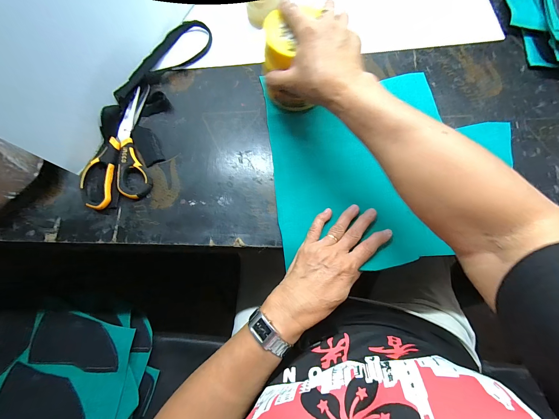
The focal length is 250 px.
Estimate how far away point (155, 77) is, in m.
0.371
